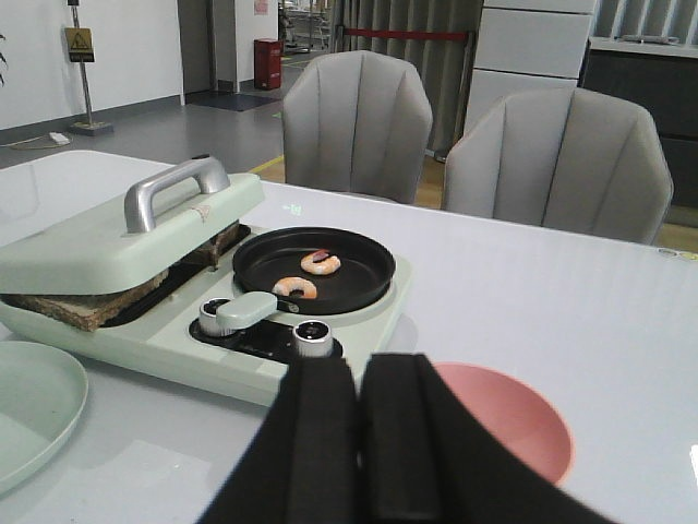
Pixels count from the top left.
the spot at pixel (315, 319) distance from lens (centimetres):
47.4
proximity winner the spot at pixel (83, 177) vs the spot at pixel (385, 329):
spot at pixel (385, 329)
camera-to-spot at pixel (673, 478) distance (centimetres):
41.2
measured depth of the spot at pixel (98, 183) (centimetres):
94.2
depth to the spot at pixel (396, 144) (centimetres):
176.7
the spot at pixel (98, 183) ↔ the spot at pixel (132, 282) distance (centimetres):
59.5
